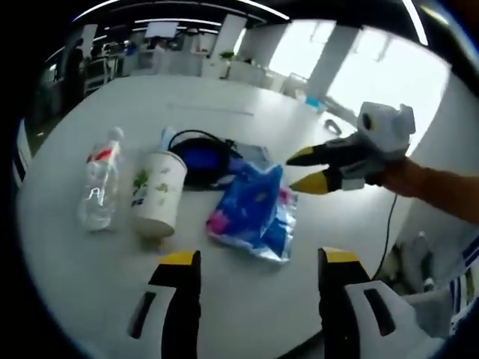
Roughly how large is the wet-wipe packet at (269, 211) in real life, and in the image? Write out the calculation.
Real size ~ 11.3 cm
Edge pixels: (224, 193), (295, 222)
Apparent size = sqrt((295 - 224)**2 + (222 - 193)**2) = 77 px
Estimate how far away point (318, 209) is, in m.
0.28
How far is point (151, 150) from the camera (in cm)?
24.0
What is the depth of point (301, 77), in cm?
161.8
